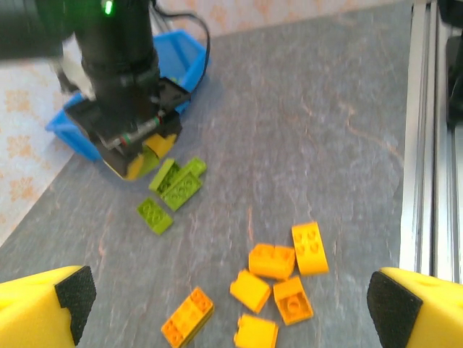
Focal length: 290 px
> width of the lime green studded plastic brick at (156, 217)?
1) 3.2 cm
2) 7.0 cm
1
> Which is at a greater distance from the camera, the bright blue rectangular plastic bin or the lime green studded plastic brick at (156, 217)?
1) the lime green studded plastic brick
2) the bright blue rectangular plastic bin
2
